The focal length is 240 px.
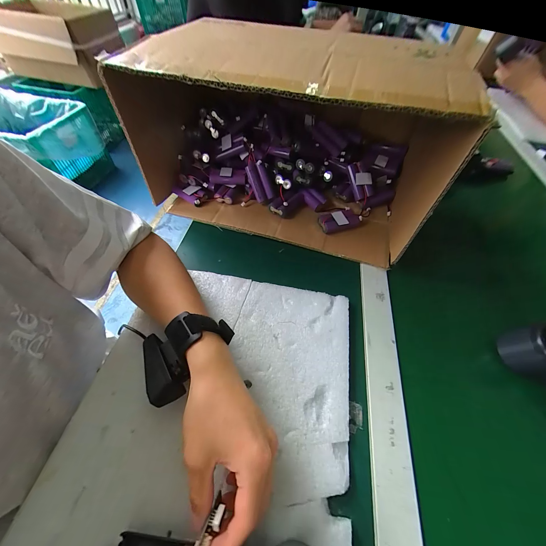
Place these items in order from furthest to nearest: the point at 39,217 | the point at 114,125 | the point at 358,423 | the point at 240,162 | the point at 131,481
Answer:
the point at 114,125
the point at 240,162
the point at 358,423
the point at 131,481
the point at 39,217

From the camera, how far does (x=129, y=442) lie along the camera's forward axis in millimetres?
230

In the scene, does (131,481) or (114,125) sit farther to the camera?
(114,125)

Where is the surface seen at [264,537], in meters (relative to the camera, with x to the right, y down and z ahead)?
(-0.007, 0.220, 0.196)

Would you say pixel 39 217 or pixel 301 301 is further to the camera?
pixel 301 301

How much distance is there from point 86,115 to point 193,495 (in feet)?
6.713

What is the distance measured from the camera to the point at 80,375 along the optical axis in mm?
269

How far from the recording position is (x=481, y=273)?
104.5 centimetres

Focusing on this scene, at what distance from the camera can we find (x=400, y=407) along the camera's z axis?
266 millimetres

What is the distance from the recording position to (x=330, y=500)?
21.8cm

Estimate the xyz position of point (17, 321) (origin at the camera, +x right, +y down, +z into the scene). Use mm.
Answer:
(-213, 40, 197)

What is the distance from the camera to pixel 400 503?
0.722 feet

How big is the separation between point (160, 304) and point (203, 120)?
0.378 meters

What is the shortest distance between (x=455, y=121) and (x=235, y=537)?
0.385 meters

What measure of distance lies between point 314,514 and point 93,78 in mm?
2181

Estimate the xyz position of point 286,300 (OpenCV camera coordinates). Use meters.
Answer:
(0.019, 0.038, 0.328)

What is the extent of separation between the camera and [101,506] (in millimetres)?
204

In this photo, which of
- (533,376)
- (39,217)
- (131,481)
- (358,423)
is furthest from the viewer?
(533,376)

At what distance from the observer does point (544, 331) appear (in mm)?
269

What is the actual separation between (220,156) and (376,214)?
313 millimetres

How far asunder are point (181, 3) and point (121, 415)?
288.8 cm

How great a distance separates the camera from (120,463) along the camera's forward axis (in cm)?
22.0

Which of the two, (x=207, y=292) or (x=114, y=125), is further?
(x=114, y=125)
